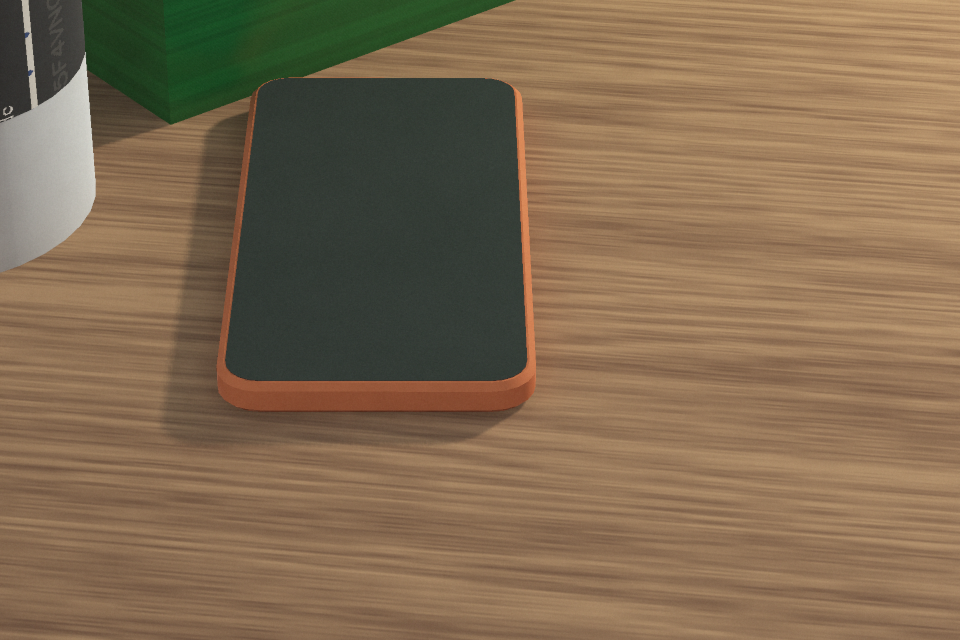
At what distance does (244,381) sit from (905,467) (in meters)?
0.147

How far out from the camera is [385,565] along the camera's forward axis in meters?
0.560

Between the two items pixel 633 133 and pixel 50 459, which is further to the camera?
pixel 633 133

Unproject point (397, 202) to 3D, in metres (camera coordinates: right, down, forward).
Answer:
(-0.020, -0.029, 0.670)

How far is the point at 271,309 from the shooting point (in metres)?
0.628

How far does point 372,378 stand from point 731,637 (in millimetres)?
109

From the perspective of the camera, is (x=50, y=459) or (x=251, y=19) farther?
(x=251, y=19)

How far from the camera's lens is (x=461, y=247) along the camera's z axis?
65.2cm

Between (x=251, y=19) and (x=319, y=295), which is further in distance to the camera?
(x=251, y=19)

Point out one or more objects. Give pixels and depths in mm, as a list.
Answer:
- phone (380,249): 651 mm

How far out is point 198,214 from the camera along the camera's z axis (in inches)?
26.78

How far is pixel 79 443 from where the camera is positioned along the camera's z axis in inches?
23.47

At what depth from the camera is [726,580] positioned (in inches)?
21.92

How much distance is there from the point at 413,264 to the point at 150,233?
7.2cm

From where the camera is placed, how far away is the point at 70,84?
655 mm

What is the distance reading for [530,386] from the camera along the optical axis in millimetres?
608

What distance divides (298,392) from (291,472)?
0.074 feet

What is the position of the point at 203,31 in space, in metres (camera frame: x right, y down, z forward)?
(-0.073, -0.076, 0.713)
